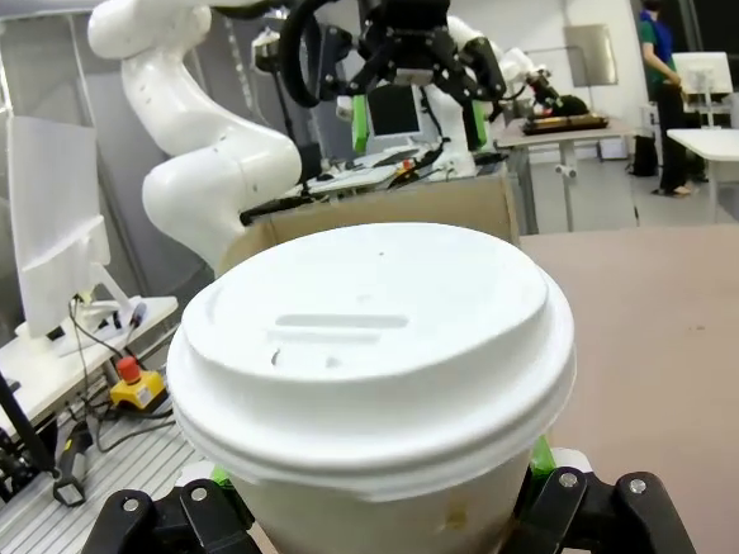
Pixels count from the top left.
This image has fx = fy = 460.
Which is closer to where the photo was taken from, the spot at pixel column 107, row 402 or the spot at pixel column 12, row 48?
the spot at pixel column 107, row 402
Can you see whether the spot at pixel column 208, row 100 or the spot at pixel column 729, row 356 is farther from the camera?
the spot at pixel column 208, row 100
For this image, is the spot at pixel column 66, row 179 less than 50 centimeters away from the camera? Reply YES or NO.
NO
Find the distance between the spot at pixel column 605, row 266 and the camera. Give it in centimeters. Roughly is fine.
56 centimeters
Camera distance of the spot at pixel column 648, row 213 in centimeters? Roughly is fine.
312 centimeters
Can you measure the spot at pixel column 12, row 48 to the spot at pixel column 729, row 356 in centimeters? Roughly is fine.
357 centimeters
If I drew a straight line from the spot at pixel column 648, row 213 to the spot at pixel column 107, row 402, how long would it be in centimeters? Roughly is fine.
362 centimeters
